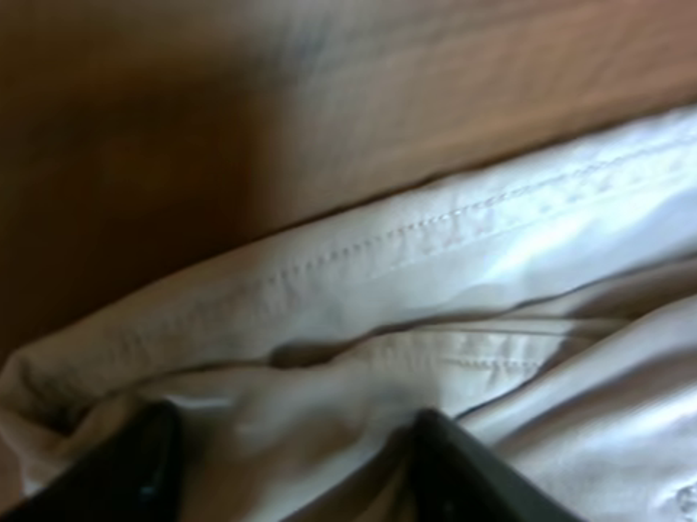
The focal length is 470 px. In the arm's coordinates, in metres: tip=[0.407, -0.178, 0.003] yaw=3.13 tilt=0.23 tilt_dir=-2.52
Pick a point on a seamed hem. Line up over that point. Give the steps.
Seamed hem: pixel (472, 215)
Going straight down, the gripper lands at: (293, 425)
Offset right in the image ≈ 0.038 m
Offset up in the image ≈ 0.041 m
Image right, in the arm's axes = (cos(yaw), sin(yaw)) = (cos(3.13), sin(3.13)) = (-1.000, 0.012)
Image up, in the arm's axes = (-sin(yaw), cos(yaw)) = (-0.012, -1.000)
Move = offset right · image right + offset up · image up = 0.038 · (-1.000, 0.012) + 0.041 · (-0.012, -1.000) = (-0.038, -0.041) m
Target = tip + move = (0.407, -0.178) + (-0.038, -0.041) = (0.369, -0.219) m
Distance to move = √((-0.038)² + (-0.041)²) = 0.056 m
Lined up before the move (within 0.02 m)? 0.056 ≥ 0.02, so no
